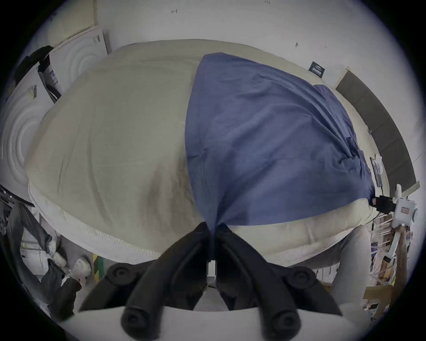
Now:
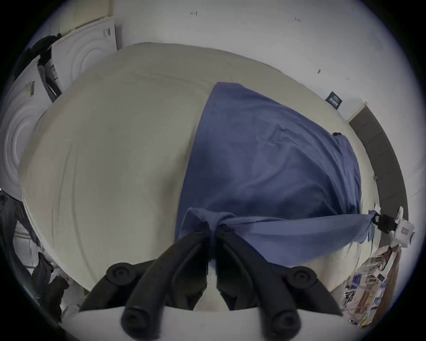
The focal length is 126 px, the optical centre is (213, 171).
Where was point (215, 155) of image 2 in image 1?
[211, 86]
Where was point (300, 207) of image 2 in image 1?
[288, 117]
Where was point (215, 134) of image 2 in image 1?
[210, 77]
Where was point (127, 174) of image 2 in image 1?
[146, 103]
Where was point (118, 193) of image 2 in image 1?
[138, 114]
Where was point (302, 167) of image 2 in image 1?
[282, 94]
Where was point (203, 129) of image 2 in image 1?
[200, 76]
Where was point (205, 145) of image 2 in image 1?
[203, 82]
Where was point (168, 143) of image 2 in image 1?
[176, 85]
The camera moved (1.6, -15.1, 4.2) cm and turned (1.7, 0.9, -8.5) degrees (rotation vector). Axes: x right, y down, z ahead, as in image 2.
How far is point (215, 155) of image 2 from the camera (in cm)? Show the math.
Same point in image 1: (211, 86)
Lens distortion: too large to triangulate
Depth by eye ≈ 19.5 cm
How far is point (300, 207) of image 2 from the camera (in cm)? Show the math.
Same point in image 1: (288, 117)
Lens distortion: too large to triangulate
Depth by eye ≈ 19.0 cm
